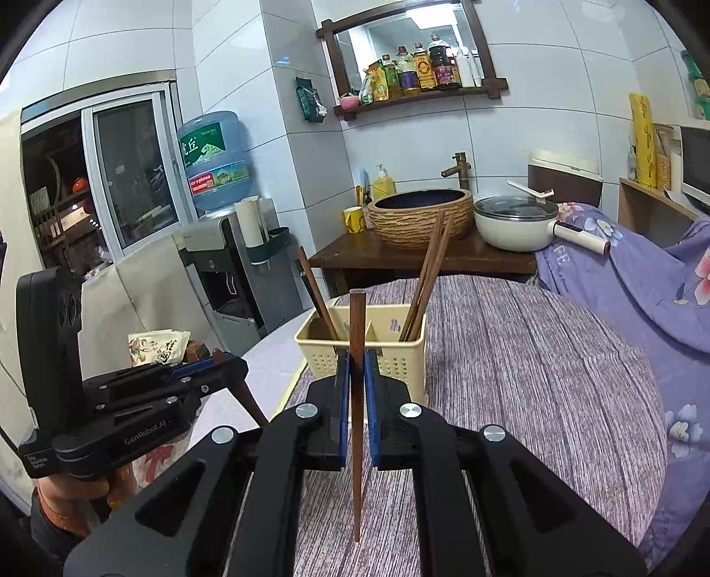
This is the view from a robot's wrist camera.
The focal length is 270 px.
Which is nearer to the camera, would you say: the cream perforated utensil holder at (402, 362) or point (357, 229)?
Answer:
The cream perforated utensil holder at (402, 362).
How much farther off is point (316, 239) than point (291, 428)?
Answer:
1.003 m.
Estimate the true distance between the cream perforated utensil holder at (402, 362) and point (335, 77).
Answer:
1.301 m.
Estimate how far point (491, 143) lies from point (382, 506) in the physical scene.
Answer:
1.193 m.
